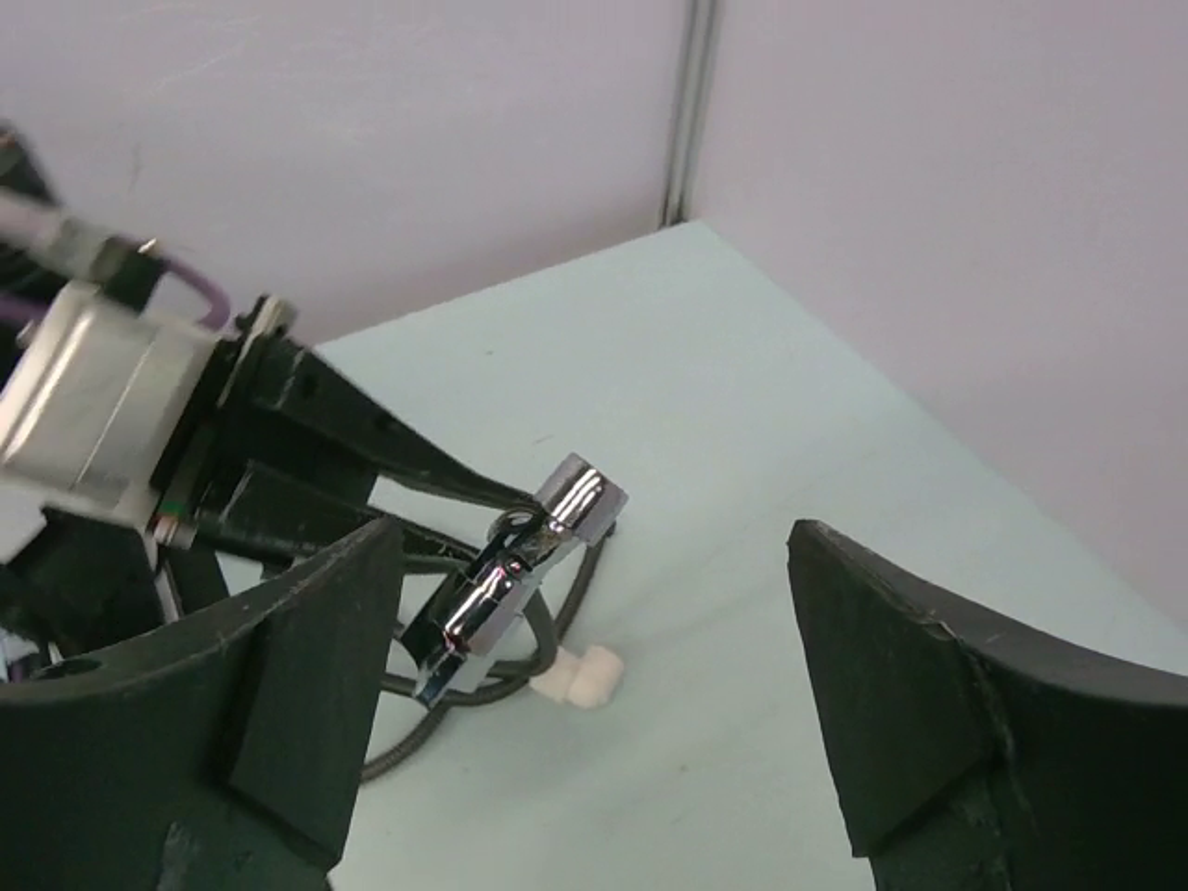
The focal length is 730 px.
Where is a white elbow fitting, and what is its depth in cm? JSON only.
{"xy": [578, 682], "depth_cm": 54.4}
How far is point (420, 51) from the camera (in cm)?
70.2
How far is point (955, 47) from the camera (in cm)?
61.2
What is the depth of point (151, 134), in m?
0.629
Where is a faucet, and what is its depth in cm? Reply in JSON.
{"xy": [520, 572], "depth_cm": 21.8}
